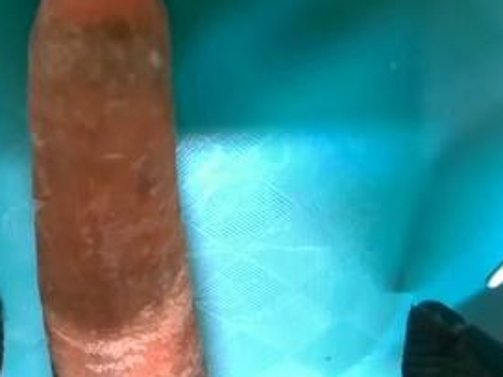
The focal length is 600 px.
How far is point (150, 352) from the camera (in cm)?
7.7
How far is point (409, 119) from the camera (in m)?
0.083
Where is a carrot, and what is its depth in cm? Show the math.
Position in the image: (115, 278)
Edge pixels: (34, 177), (174, 160)
Apparent span = √((174 - 34)² + (177 - 160)²) = 141 px
Real span ≈ 1.6 cm
Distance = focal length × real span / apparent span = 600 × 1.6 / 141 = 6.8 cm
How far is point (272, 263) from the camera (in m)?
0.096
